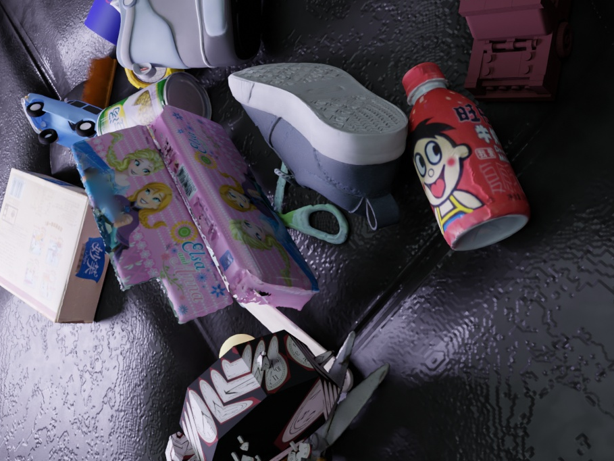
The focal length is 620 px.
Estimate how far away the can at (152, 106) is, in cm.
68.0
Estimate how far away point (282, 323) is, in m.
0.553
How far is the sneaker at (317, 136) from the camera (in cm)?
52.1
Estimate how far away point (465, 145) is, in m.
0.413
